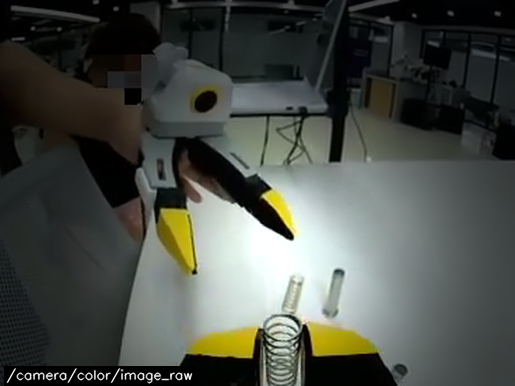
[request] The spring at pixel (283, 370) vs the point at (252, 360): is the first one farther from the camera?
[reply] Yes
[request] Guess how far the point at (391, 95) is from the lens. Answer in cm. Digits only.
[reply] 451.5
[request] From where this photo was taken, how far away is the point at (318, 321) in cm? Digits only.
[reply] 27.9
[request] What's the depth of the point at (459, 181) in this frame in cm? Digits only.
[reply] 61.7
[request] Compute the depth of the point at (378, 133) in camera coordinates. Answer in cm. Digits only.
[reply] 394.8
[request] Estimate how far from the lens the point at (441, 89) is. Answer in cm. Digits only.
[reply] 427.4
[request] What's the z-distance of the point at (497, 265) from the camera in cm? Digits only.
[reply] 33.0
